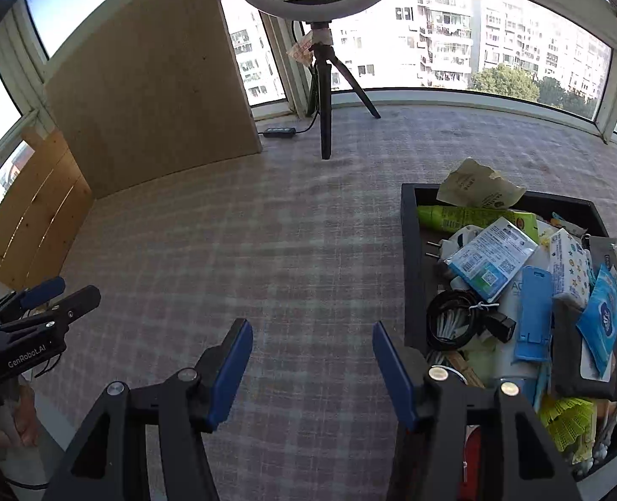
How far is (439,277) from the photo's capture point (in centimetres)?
24.9

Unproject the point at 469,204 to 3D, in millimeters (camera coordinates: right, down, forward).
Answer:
(186, -54, 257)

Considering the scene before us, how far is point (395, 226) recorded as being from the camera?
1.001 ft

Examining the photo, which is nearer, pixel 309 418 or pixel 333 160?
pixel 309 418

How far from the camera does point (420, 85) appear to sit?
447 mm

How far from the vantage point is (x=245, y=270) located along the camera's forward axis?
316 millimetres

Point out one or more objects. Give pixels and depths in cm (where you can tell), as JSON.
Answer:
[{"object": "blue phone stand", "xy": [534, 313]}, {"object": "green tube", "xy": [472, 217], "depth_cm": 25.0}, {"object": "black tray", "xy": [411, 245], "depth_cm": 23.5}, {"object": "coiled black cable", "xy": [455, 319]}]

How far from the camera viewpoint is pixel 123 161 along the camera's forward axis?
46.7 centimetres

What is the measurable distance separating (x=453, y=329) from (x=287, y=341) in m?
0.16

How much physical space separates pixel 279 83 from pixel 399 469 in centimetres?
64.2

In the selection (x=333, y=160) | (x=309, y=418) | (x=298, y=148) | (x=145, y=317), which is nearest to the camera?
(x=309, y=418)

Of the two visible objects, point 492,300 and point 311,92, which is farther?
point 311,92

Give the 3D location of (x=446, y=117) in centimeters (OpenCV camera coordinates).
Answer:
(27.1, -26.6, 41.4)

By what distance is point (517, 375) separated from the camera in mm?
132

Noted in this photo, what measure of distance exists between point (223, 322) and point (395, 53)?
0.57 m

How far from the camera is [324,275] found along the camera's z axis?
0.29 m

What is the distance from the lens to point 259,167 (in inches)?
16.68
